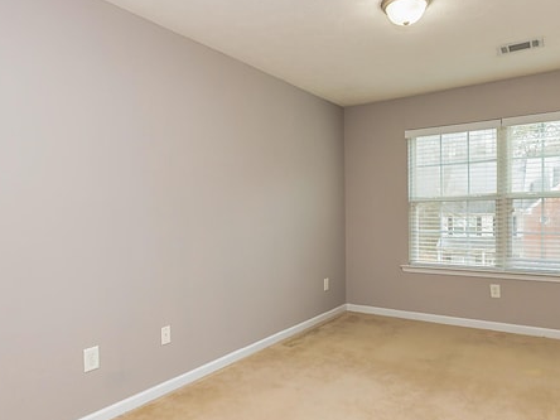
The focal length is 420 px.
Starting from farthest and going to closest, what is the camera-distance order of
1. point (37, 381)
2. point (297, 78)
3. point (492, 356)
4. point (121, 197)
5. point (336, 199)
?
point (336, 199) > point (297, 78) > point (492, 356) > point (121, 197) > point (37, 381)

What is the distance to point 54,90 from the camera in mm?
2355

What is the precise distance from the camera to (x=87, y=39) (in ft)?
8.23

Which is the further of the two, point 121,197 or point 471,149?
point 471,149

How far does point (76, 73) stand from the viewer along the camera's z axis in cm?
244

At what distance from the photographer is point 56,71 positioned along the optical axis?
2.36 meters

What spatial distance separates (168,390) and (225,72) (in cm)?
234

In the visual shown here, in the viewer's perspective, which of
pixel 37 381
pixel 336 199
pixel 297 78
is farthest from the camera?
pixel 336 199

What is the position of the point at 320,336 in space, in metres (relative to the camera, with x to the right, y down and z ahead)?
(0.40, 1.20, 3.92)

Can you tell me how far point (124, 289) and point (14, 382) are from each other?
698 millimetres

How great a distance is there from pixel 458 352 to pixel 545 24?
251cm

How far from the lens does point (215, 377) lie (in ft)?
9.93

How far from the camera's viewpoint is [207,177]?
3175 millimetres

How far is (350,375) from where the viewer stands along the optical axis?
2.94 m

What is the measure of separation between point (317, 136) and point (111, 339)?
278 cm

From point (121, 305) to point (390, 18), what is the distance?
7.79 feet

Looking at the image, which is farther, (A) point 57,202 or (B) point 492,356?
(B) point 492,356

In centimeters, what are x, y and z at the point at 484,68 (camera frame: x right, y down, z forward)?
(178, -122, 353)

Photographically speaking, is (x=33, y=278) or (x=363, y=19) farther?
(x=363, y=19)

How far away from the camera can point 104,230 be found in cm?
254

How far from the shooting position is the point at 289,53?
3.31 metres

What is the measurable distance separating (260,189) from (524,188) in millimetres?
2446

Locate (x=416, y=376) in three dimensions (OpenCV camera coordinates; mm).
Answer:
(982, 1192, 2859)
